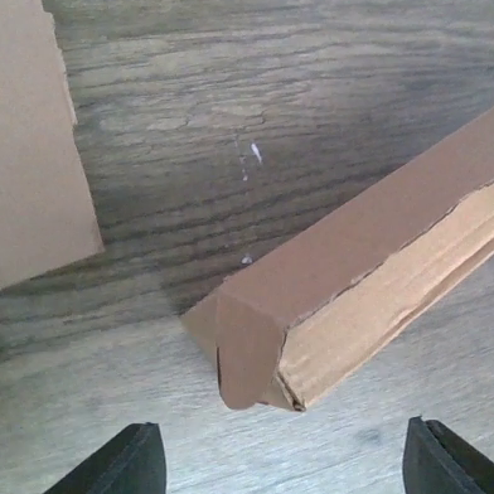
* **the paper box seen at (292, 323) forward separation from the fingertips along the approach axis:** 5.2 cm
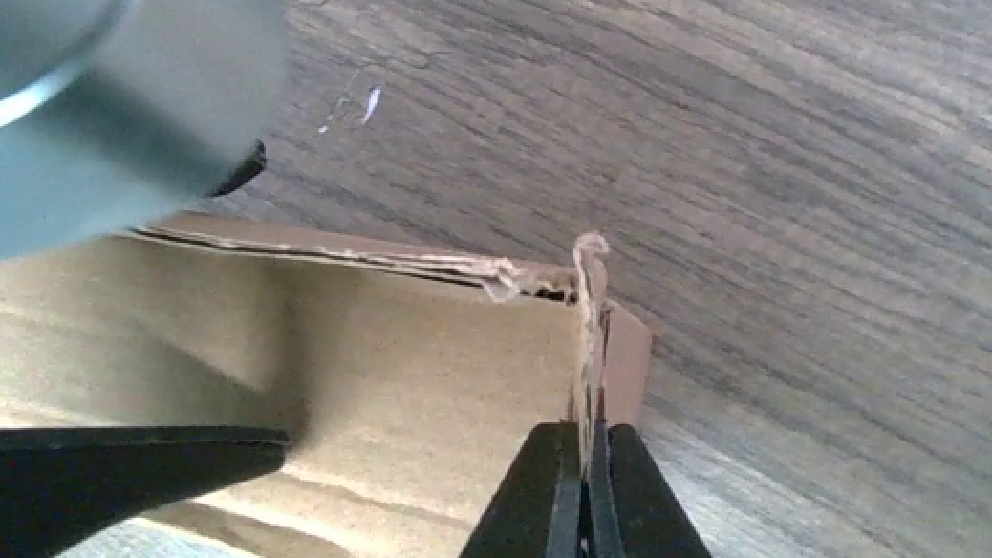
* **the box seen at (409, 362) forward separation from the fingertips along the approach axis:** 2.8 cm
